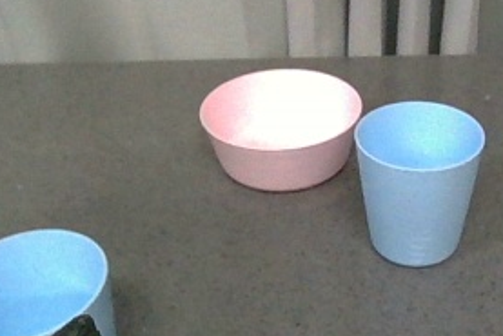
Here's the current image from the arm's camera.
Side to side, the width of the cup at (x=420, y=148) is about 0.064 m.
At full length, the cup at (x=420, y=148) measures close to 0.103 m.
From where the picture was taken, the cup at (x=420, y=148) is about 0.466 m away.
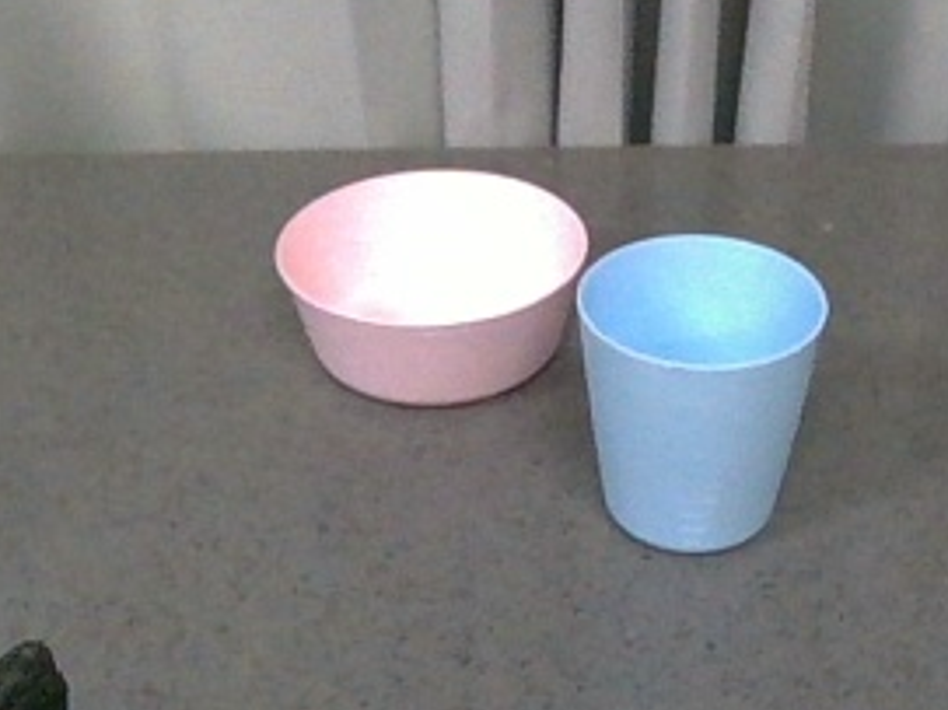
From where the picture was taken, the cup at (x=704, y=327) is about 0.465 m away.
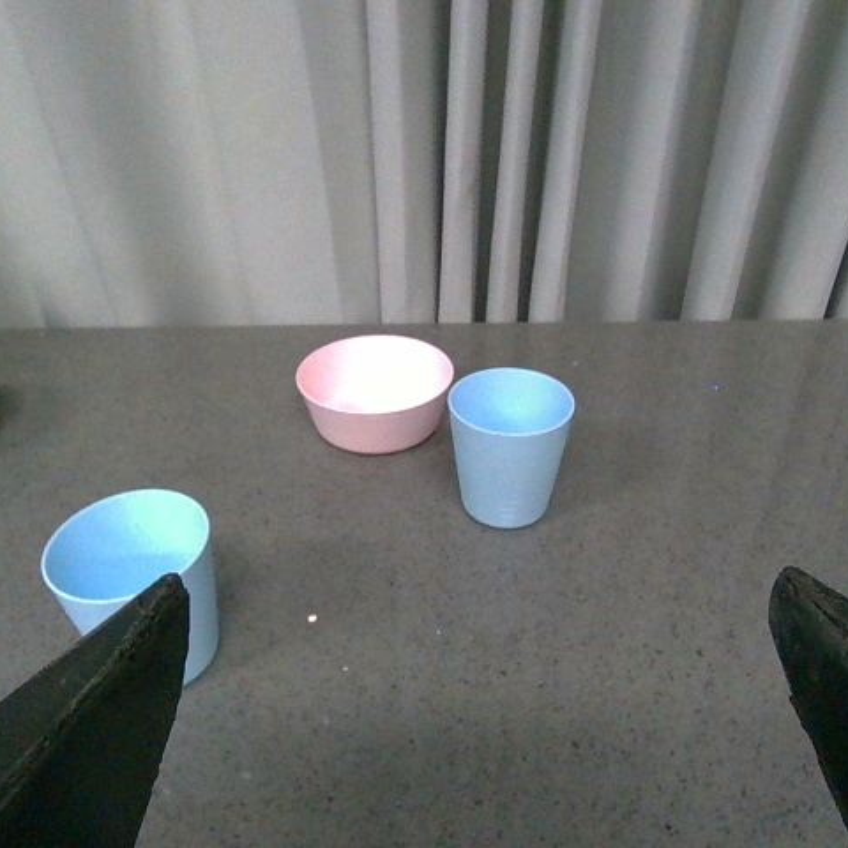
From where the picture was taken, the cup at (x=511, y=414) is about 0.465 m away.
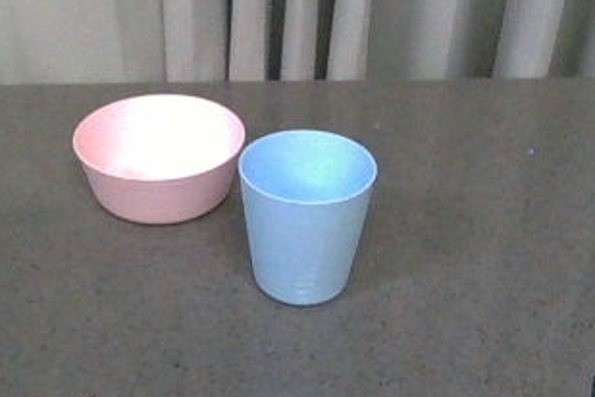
From where the picture was taken, the cup at (x=307, y=182) is about 0.465 m away.
